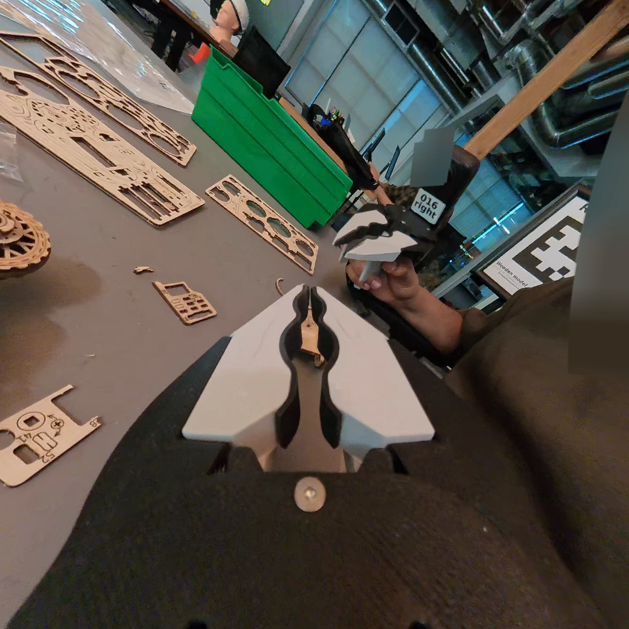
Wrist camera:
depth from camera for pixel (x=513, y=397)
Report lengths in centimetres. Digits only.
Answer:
24.7
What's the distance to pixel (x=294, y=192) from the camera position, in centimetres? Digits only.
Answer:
46.2
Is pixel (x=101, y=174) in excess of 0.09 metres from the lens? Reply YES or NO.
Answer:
YES
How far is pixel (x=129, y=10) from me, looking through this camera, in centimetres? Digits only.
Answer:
351.3
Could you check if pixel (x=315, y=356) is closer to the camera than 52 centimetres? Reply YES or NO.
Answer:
YES
